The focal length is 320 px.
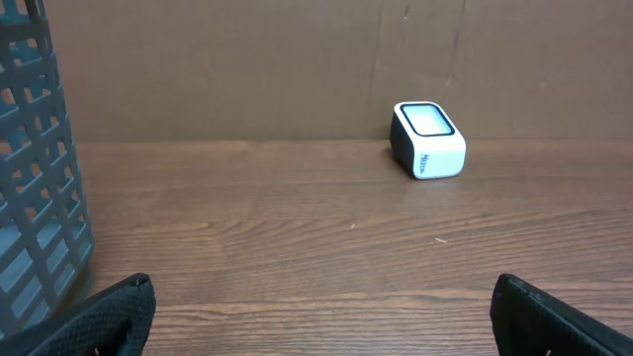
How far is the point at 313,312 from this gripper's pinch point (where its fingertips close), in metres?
0.210

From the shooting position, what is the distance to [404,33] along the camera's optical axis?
1.822 feet

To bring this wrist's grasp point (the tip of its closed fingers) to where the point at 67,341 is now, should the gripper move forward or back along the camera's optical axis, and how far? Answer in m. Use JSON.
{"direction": "back", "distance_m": 0.031}

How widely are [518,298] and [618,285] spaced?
14.55 inches

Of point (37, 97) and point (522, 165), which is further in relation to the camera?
point (522, 165)

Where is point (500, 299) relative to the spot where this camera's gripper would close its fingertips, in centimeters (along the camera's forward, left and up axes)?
(-1.2, -4.9, 0.2)

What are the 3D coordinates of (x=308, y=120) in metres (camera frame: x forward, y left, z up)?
(0.617, 0.019, 0.113)

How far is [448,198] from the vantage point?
46.1 centimetres

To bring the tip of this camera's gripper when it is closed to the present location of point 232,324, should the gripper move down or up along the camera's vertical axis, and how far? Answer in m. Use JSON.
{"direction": "down", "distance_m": 0.091}

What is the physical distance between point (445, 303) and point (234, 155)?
0.400 meters

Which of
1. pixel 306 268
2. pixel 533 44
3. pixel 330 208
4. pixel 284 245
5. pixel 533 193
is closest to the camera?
pixel 306 268

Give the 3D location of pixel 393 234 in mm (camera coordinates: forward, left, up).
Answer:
(386, -90, -67)

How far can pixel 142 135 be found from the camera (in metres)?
0.608

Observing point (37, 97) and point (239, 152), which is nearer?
point (37, 97)

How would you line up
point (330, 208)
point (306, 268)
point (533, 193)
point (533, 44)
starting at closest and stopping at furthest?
point (306, 268)
point (330, 208)
point (533, 193)
point (533, 44)

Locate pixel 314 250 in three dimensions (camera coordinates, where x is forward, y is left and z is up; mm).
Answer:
(357, 4, -80)

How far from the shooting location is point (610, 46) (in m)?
0.592

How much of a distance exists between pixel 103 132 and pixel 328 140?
42.5 centimetres

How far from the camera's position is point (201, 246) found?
35.5 cm

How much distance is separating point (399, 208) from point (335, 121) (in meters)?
0.253

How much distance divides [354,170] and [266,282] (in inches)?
10.33

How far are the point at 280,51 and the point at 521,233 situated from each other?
0.458 metres

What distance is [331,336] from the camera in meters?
0.267

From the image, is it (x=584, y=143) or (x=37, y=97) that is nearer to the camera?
(x=37, y=97)

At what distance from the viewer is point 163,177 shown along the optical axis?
48.5 cm

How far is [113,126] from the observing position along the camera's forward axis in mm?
594

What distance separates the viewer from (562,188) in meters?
0.495
